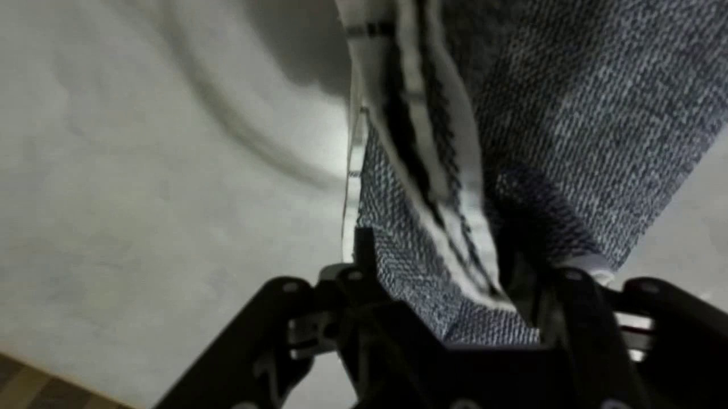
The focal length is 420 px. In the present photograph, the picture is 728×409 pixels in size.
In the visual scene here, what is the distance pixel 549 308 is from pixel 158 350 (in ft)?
0.994

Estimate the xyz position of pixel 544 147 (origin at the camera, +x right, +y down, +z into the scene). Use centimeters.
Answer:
(7.6, -2.5, 17.9)

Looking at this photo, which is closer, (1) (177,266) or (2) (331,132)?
(2) (331,132)

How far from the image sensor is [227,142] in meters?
0.243

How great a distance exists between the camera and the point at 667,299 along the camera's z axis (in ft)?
0.366

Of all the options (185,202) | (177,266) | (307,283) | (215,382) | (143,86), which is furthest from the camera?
(177,266)

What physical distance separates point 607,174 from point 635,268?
0.117m

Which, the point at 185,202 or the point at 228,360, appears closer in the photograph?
the point at 228,360

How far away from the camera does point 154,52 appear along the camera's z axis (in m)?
0.220

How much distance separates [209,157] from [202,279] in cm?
9.2

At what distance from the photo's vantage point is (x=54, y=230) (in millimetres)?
272

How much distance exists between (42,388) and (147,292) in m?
0.154

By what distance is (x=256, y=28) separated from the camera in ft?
0.703

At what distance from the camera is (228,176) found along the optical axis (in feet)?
0.831

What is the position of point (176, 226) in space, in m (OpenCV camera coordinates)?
(-0.122, 0.013, 0.270)

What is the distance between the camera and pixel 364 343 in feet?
0.334

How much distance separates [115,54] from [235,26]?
2.63 inches

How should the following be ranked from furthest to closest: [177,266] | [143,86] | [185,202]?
[177,266] → [185,202] → [143,86]

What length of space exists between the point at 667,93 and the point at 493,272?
0.106 m

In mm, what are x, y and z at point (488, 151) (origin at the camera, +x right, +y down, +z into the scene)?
(53, -24, 181)

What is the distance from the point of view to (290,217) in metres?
0.265

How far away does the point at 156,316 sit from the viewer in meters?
0.306

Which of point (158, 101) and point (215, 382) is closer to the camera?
point (215, 382)
